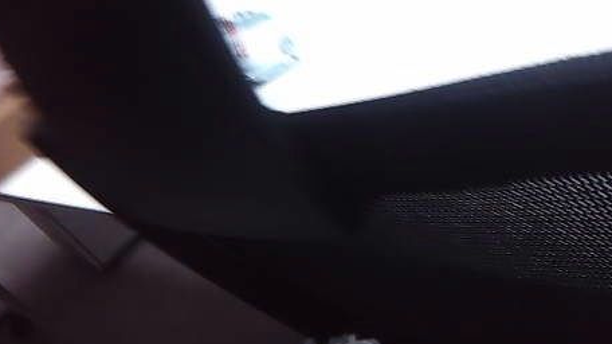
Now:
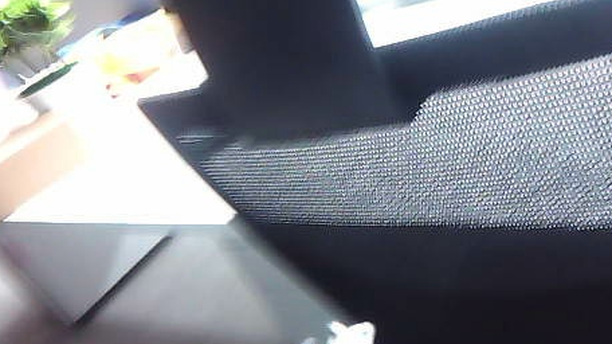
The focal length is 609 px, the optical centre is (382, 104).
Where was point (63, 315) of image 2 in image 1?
[93, 259]
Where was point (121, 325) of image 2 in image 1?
[147, 271]
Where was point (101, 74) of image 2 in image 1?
hidden
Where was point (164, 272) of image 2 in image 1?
hidden
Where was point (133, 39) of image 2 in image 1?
out of view
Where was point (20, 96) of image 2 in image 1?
hidden
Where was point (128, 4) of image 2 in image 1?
out of view
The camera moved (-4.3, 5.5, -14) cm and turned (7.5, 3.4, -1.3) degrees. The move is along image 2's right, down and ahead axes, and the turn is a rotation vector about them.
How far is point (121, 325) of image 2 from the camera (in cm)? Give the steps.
In image 1: (147, 271)
Lens distortion: small
Without the rotation = (147, 271) rotated by (-7.5, -3.4, 1.3) degrees = (87, 360)
Shift in y = 360 - 325 = 35 px
Pixels from centre = 360 - 104 = 256 px
Depth = (focal length * move down - pixels from centre * move ahead) / shift = (609 * 5.5 - 256 * (-14)) / 35 = (3349.5 - (-3584)) / 35 = 6933.5 / 35 = 198.1 cm
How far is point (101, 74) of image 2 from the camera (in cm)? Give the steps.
In image 1: hidden, so can't triangulate
Depth ≈ 147.9 cm
